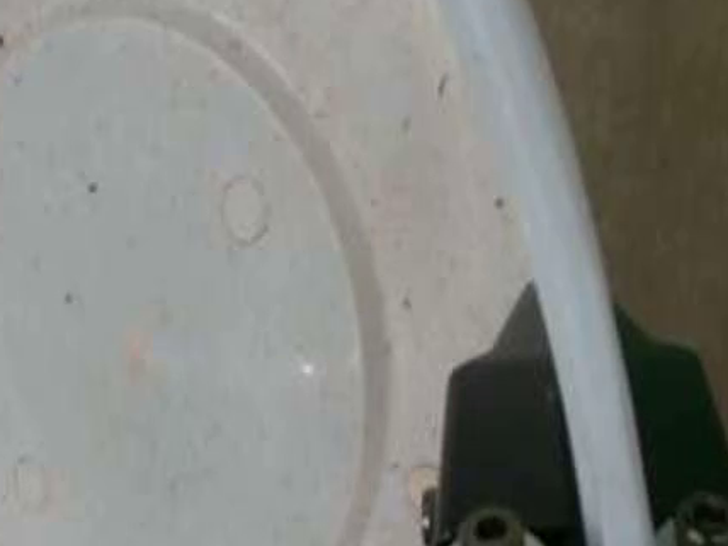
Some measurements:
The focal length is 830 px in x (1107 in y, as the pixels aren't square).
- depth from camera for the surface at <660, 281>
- 67.2 centimeters.
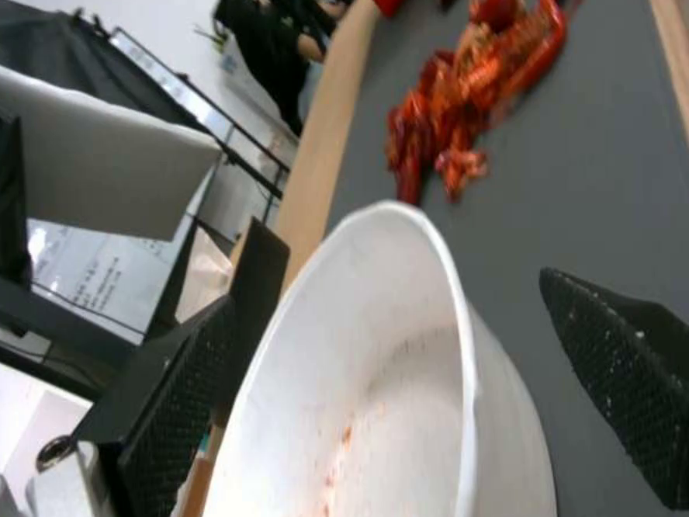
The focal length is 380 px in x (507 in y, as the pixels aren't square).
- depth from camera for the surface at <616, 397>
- 8.1 centimeters.
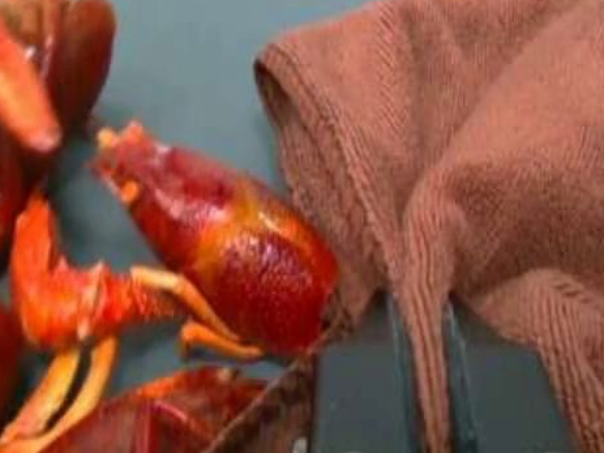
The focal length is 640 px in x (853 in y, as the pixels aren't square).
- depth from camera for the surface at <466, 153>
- 15.4 centimeters.
